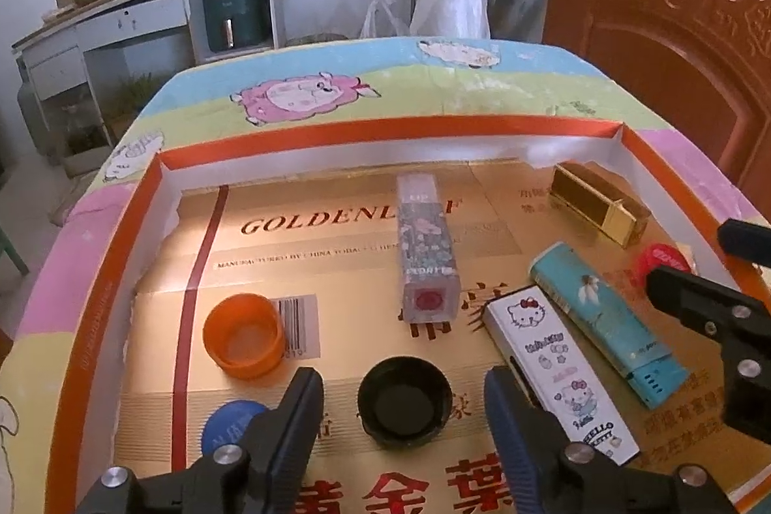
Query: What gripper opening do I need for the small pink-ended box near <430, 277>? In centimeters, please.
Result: 2.0 cm
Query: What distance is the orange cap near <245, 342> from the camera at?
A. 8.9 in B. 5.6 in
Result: B
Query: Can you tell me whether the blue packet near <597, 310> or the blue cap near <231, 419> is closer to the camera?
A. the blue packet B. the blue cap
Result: B
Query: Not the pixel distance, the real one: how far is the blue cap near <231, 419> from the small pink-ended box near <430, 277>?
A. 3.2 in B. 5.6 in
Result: A
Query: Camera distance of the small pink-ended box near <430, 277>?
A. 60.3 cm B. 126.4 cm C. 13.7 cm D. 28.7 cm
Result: C
